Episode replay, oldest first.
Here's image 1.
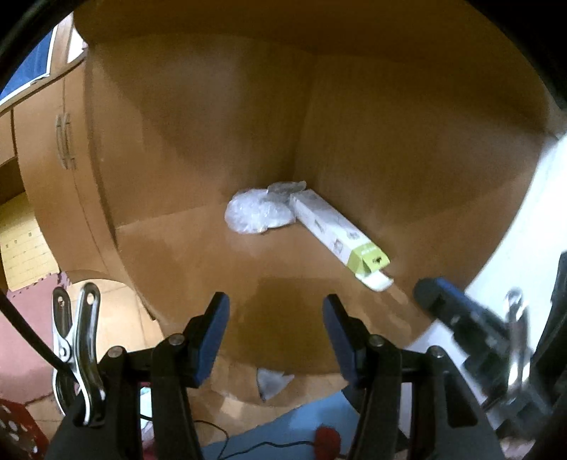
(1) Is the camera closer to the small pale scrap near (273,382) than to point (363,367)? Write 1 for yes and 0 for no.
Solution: 0
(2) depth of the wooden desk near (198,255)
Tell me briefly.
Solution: 11.9 inches from the camera.
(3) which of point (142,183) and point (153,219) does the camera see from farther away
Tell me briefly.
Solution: That's point (153,219).
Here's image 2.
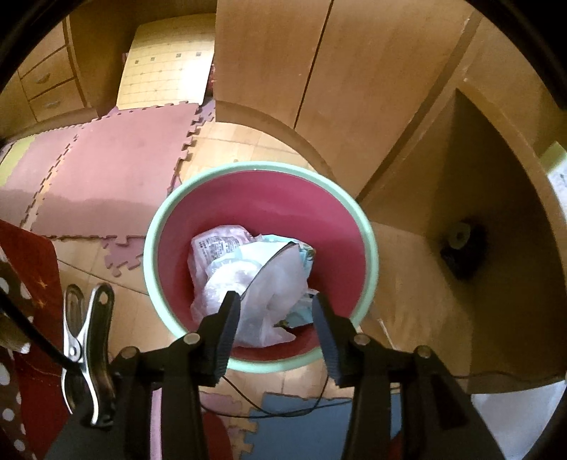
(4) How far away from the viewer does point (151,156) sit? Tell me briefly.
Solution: About 21.0 inches.
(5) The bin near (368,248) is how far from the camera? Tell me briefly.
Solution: 8.9 inches or so.
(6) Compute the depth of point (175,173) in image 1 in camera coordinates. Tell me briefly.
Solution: Looks like 12.8 inches.
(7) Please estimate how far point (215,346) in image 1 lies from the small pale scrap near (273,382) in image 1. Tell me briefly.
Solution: Close to 17.9 inches.
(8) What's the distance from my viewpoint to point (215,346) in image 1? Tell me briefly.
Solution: That's 3.5 inches.
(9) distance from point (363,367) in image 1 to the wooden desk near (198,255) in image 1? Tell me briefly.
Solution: roughly 10.9 inches
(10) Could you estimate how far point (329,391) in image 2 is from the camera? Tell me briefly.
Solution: That's 14.3 inches.
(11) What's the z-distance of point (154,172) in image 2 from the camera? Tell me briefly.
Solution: 20.0 inches.
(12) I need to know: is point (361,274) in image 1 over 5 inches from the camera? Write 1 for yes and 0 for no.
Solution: 1
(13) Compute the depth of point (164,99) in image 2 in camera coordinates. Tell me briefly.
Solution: That's 25.5 inches.
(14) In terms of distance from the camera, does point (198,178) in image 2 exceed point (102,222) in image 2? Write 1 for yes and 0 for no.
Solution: 0
